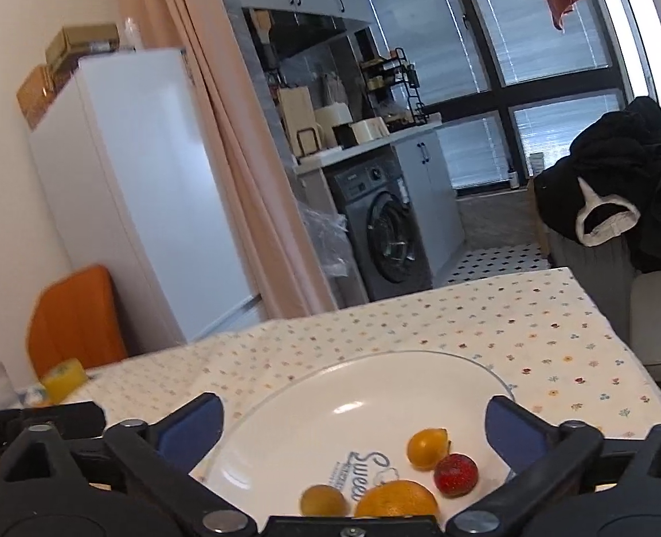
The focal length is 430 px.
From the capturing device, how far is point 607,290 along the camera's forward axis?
3.250ft

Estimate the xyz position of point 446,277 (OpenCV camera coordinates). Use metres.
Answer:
(0.671, 0.046, 2.425)

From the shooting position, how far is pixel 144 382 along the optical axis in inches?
21.41

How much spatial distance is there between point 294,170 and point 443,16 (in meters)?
1.713

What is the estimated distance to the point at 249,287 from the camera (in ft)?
4.356

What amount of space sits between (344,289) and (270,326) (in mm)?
1128

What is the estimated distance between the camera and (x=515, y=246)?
2.543 m

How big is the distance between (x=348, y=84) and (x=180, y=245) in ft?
6.773

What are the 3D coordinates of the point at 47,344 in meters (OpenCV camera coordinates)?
(-0.940, 0.233, 1.172)

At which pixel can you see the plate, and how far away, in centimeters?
[283, 422], 31.1 centimeters

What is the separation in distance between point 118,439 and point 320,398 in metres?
0.258

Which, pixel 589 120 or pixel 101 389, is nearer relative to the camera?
pixel 101 389

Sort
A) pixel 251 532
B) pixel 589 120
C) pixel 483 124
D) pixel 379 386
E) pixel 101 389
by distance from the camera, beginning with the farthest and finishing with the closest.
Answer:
pixel 483 124
pixel 589 120
pixel 101 389
pixel 379 386
pixel 251 532

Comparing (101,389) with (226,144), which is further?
(226,144)

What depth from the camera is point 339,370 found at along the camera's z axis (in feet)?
1.093

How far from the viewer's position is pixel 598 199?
2.976ft

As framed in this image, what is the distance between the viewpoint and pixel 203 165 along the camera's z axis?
123.2 centimetres

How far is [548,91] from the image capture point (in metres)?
2.169
